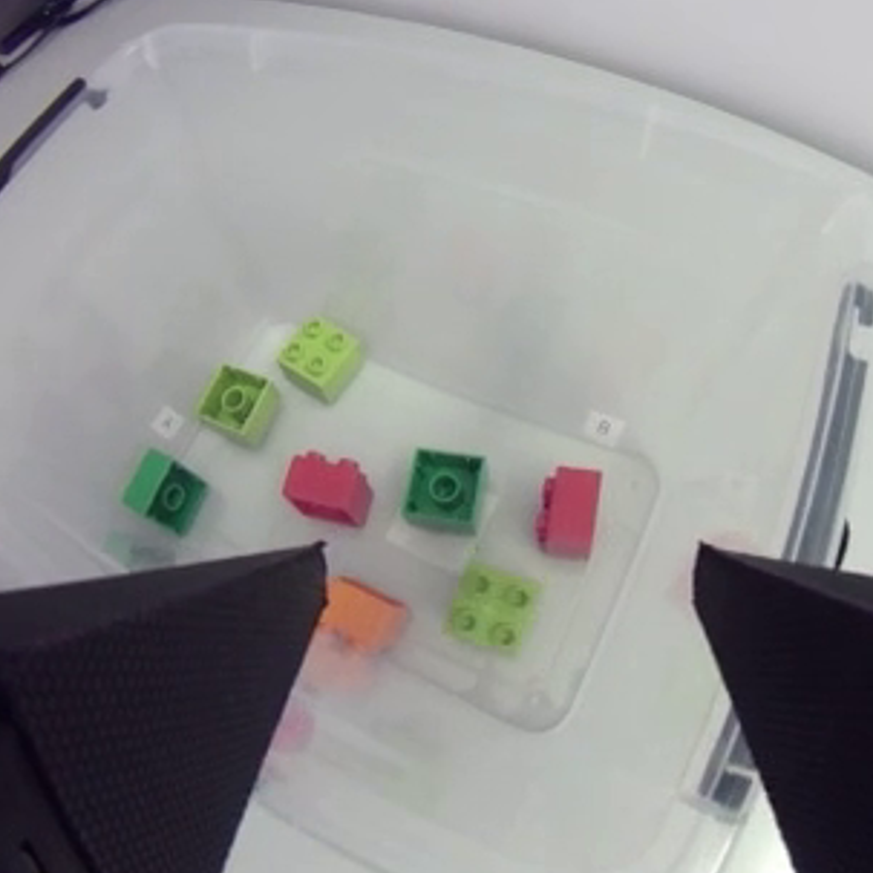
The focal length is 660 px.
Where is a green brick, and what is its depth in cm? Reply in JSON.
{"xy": [324, 355], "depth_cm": 31.3}
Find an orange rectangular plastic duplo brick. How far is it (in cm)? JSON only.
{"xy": [361, 615], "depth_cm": 24.3}
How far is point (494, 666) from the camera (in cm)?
26.5
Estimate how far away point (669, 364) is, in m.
0.236
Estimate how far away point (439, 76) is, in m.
0.179
